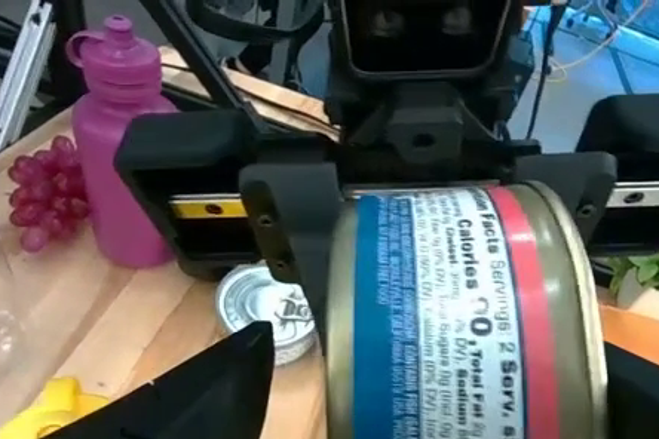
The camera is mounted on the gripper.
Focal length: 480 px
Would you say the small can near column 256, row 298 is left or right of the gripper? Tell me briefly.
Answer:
Should be left.
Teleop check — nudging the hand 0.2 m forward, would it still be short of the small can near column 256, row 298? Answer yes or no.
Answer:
yes
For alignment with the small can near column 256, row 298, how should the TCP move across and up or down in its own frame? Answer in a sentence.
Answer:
Move 0.099 m to the left and 0.105 m down.
